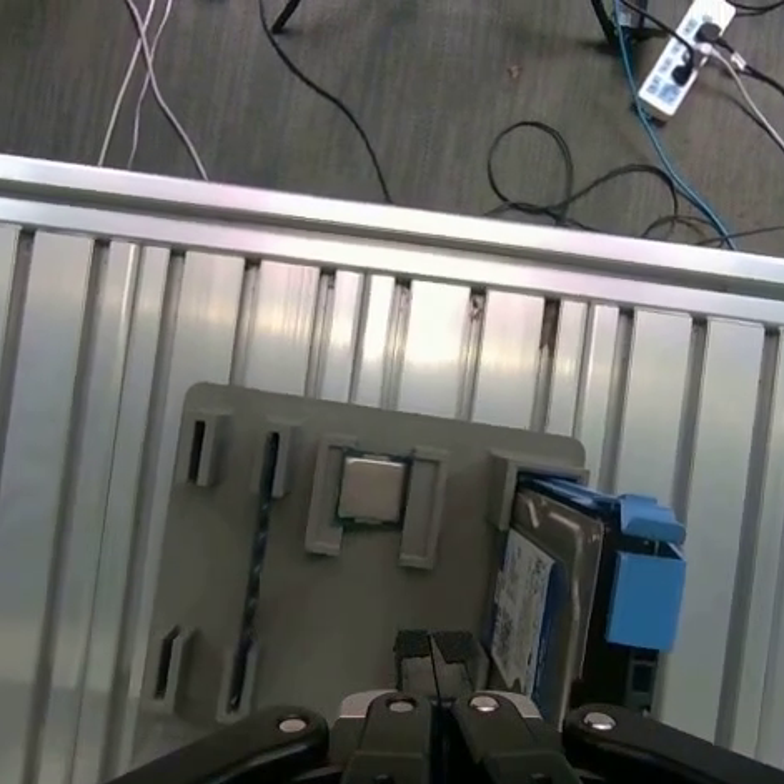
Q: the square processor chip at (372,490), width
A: 3.0 centimeters
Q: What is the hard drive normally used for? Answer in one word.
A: Storage
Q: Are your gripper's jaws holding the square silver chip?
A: No, the silver chip is sitting in the grey holder, away from your jaws.
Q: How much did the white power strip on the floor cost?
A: I can't tell the power strip's price from a photo.
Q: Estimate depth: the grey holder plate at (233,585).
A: 33.4 centimeters
